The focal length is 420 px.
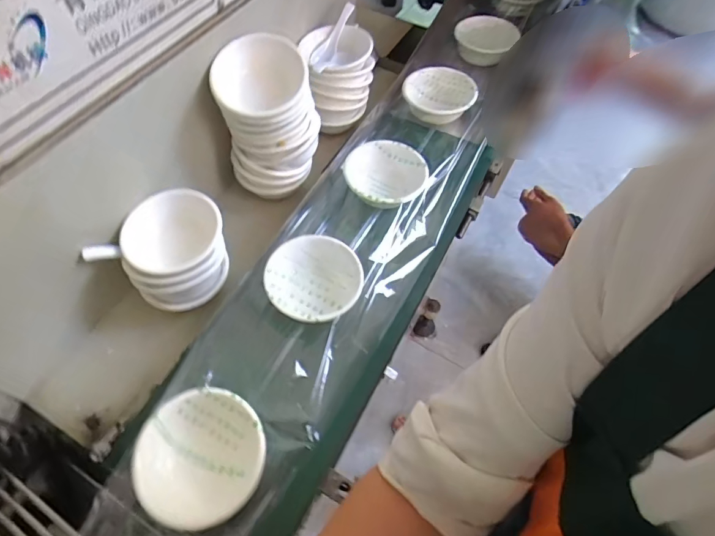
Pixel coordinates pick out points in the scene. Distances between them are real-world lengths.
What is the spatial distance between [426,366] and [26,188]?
116.0 cm

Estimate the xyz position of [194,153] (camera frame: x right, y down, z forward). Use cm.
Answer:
(-22.0, -15.3, 55.5)

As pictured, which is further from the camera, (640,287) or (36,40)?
(36,40)

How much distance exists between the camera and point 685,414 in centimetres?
19.4

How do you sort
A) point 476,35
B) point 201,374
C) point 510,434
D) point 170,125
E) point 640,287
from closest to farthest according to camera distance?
point 640,287 < point 510,434 < point 201,374 < point 170,125 < point 476,35

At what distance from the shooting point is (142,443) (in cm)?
37.2

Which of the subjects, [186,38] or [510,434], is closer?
[510,434]

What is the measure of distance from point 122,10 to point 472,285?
131.7 cm

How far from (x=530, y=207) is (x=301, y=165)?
72.9 centimetres

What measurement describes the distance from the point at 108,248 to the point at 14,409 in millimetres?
203

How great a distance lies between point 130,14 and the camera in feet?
1.302

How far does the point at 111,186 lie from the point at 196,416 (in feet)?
0.960

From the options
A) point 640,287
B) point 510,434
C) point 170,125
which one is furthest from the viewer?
point 170,125

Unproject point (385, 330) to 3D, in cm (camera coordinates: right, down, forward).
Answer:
(3.2, 7.2, 48.9)

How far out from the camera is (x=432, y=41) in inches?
29.02

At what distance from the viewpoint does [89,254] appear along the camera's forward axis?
17.56 inches

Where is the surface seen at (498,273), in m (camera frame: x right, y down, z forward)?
(0.502, 0.021, 1.540)

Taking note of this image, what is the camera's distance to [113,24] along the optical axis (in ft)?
1.267

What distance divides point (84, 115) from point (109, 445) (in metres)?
0.328

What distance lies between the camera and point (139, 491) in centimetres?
35.2

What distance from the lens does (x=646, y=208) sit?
0.183 meters

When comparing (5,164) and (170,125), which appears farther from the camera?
(170,125)

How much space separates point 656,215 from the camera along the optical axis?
17.7 centimetres
